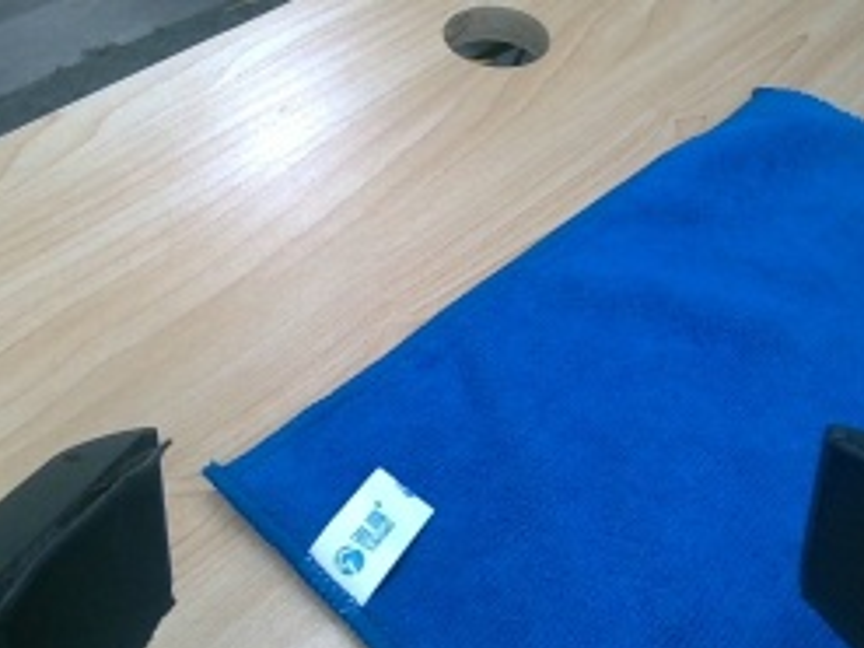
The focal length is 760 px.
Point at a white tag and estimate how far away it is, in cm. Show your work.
Location: (362, 541)
Endpoints: (333, 580), (405, 490)
Size in the image = √((405 − 333)² + (580 − 490)²) = 115 px
Actual size ≈ 3.3 cm
Depth = focal length × actual size ÷ size in the image = 760 × 3.3 ÷ 115 = 21.8 cm
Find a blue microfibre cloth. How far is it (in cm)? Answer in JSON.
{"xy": [795, 288], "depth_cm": 26.8}
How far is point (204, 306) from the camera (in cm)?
25.7
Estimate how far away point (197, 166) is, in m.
0.294
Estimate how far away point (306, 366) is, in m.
0.245
